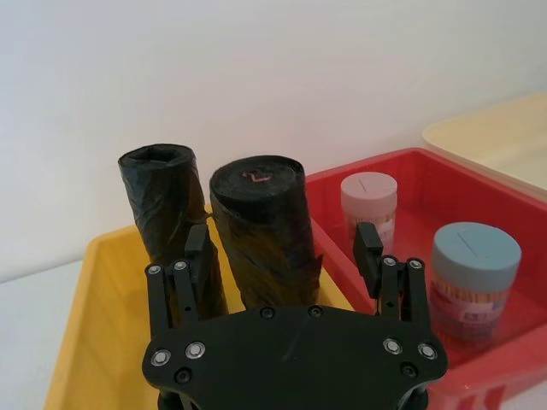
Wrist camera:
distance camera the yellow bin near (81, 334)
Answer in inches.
10.0
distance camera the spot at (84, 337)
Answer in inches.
10.1
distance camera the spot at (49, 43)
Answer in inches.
11.7
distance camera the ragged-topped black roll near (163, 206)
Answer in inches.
9.6
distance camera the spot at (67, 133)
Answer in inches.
13.4
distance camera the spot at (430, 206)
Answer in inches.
16.6
